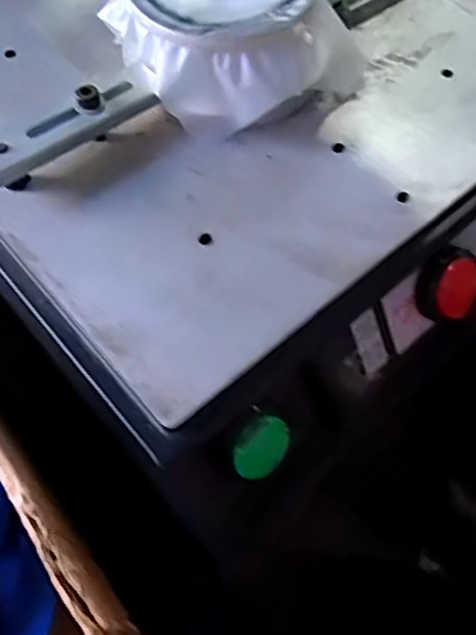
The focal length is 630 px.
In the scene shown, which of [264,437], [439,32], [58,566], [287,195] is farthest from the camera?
[439,32]

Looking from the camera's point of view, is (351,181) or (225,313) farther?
(351,181)

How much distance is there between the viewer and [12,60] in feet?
1.336

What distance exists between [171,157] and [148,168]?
0.048 ft

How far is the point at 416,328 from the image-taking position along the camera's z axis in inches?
14.25

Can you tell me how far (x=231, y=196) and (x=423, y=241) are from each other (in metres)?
0.107

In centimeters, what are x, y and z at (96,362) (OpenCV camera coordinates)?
(-6.7, 2.1, 30.2)

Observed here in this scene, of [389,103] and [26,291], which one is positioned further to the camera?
[389,103]

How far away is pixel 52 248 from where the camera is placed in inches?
12.94

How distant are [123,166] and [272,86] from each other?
9.5 centimetres

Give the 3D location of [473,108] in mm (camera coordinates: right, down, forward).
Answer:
(146, -129, 378)

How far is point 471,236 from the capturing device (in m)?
0.366

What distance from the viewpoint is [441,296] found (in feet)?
1.163

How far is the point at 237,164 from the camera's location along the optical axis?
35.6 cm

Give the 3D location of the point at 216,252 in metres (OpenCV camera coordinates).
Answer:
(-0.011, -0.034, 0.327)

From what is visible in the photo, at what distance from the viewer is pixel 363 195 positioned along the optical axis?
0.345m

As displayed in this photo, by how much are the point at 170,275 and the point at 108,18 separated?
169 millimetres

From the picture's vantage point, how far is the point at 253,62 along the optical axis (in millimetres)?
333

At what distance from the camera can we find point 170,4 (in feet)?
1.117

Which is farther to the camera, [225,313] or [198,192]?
[198,192]

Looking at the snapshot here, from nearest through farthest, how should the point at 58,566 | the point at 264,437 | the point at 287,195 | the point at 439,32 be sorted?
the point at 58,566 < the point at 264,437 < the point at 287,195 < the point at 439,32

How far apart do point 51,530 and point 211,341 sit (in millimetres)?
108

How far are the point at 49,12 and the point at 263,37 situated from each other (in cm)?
18.1
